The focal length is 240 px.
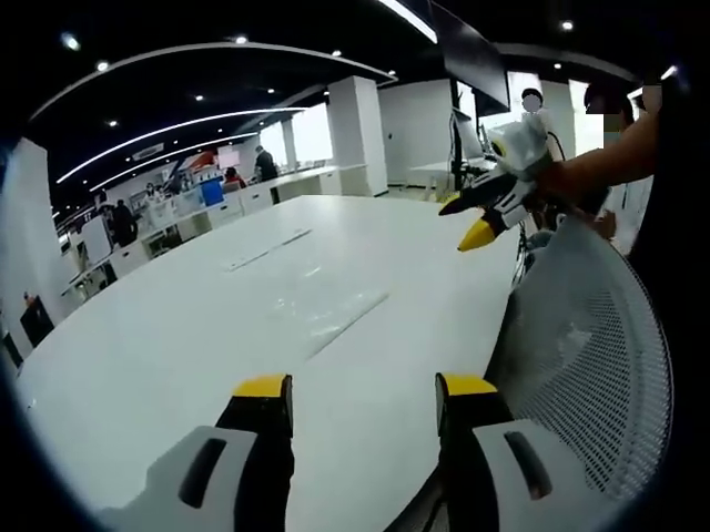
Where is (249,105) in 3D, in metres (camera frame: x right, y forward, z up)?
(-2.704, 4.221, 3.891)

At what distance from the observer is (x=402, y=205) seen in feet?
2.98

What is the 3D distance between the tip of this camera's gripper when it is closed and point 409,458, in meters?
0.14

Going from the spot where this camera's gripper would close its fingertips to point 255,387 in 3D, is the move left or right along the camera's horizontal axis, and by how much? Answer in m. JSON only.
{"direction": "left", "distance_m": 0.043}

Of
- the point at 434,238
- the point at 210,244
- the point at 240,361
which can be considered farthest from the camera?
the point at 210,244

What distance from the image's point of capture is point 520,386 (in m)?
0.17

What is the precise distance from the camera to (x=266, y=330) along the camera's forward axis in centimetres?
33.9

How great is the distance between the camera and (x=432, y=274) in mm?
431

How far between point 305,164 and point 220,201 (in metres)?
3.91

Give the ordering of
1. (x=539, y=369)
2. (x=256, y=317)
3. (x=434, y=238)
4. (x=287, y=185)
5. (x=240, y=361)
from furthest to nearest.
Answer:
(x=287, y=185) → (x=434, y=238) → (x=256, y=317) → (x=240, y=361) → (x=539, y=369)

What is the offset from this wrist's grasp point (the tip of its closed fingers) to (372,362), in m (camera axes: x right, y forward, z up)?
(0.017, 0.146, -0.068)

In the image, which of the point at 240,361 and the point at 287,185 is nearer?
the point at 240,361

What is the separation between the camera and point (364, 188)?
163.01 inches

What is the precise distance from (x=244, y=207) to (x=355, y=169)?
230.2 cm

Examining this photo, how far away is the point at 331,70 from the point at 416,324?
16.564 ft

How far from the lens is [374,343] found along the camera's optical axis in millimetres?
300

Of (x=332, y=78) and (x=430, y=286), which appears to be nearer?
(x=430, y=286)

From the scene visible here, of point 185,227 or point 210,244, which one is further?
point 185,227

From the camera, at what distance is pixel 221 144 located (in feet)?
17.54

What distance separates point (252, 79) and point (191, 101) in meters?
1.32

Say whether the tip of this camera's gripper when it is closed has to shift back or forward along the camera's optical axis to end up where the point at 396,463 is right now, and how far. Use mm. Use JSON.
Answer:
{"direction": "forward", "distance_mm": 30}

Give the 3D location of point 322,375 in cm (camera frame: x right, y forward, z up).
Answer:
(-4.7, 26.0, -13.1)

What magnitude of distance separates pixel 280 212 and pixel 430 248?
2.643ft

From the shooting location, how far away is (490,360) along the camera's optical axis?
0.25 metres

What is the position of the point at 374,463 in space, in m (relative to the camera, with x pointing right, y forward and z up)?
(0.012, 0.157, -0.179)

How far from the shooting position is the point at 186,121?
352.8cm

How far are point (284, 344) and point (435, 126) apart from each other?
5012 mm
